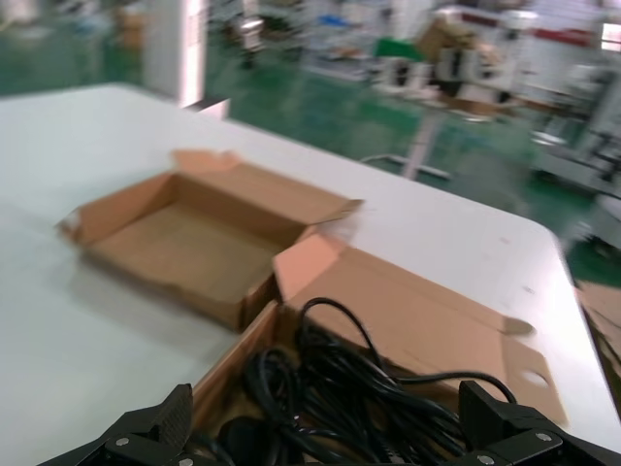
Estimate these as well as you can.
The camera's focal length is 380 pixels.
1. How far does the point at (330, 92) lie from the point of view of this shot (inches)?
The distance from the camera to the point at (330, 92) is 173.4 inches.
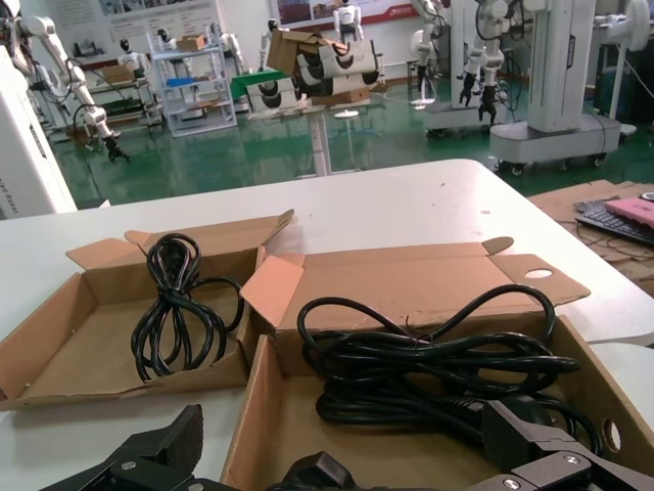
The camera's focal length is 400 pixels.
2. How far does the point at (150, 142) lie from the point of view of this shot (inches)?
The distance from the camera to the point at (150, 142) is 191.4 inches.
